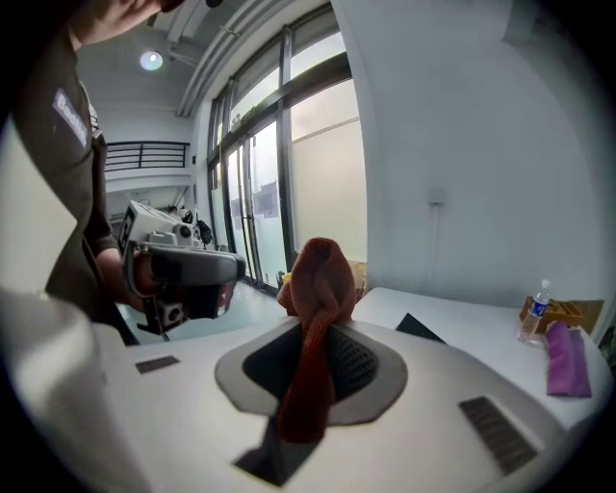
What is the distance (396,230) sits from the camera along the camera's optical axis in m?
0.691

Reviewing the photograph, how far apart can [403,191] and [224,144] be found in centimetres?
290.9

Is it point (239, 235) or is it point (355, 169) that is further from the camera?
point (239, 235)

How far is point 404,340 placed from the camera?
0.061 meters

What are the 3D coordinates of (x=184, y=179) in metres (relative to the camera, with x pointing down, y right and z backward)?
(-1.831, -3.517, -3.062)

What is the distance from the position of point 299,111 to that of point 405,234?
1602 mm

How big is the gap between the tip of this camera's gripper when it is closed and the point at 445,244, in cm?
80.6

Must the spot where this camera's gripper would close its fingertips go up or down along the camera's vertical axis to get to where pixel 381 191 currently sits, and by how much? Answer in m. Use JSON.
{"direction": "up", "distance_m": 0.338}

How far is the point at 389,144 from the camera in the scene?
2.006 ft

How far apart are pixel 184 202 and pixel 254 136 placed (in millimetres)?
3774

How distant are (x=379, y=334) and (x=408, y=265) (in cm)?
77.8

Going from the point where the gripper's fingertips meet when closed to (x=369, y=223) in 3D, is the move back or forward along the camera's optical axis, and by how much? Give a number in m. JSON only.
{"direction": "forward", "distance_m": 0.658}

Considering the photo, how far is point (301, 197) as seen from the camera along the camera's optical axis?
143.1 cm

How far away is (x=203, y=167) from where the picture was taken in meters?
2.702

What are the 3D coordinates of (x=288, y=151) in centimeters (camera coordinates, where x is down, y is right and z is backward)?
(-100.0, -24.1, -138.0)

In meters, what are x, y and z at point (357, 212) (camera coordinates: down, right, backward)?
(-0.266, 0.375, -1.119)

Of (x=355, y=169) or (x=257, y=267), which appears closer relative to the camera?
(x=355, y=169)

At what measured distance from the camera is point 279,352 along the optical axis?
76 millimetres

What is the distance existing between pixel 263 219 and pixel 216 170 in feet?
6.898

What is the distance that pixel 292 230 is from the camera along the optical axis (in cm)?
154.2

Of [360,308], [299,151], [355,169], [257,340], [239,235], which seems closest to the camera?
[257,340]

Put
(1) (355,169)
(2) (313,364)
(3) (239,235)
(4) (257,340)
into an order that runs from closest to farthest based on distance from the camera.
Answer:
(4) (257,340) < (2) (313,364) < (1) (355,169) < (3) (239,235)

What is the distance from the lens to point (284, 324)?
0.300ft

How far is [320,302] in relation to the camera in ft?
0.328

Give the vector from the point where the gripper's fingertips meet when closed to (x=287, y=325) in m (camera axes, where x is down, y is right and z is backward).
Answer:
(0.002, -0.009, 0.016)

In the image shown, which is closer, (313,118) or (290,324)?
(290,324)

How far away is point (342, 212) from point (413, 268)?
718mm
